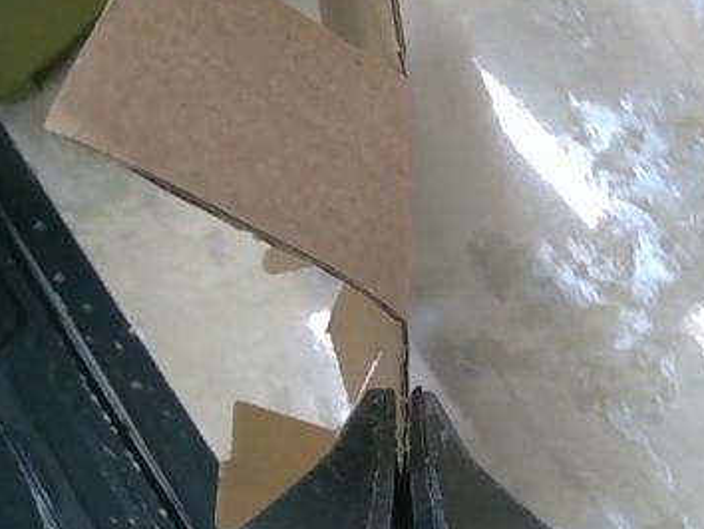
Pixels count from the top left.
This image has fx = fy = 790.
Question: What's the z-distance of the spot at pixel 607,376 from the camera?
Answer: approx. 36.2 centimetres

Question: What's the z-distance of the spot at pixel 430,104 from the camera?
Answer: approx. 42.2 centimetres

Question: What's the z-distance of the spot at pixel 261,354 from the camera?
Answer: approx. 43.2 centimetres

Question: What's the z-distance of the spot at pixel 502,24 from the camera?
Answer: approx. 41.6 centimetres

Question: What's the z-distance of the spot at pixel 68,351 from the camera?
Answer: approx. 47.8 centimetres

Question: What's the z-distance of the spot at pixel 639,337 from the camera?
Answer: approx. 36.0 centimetres

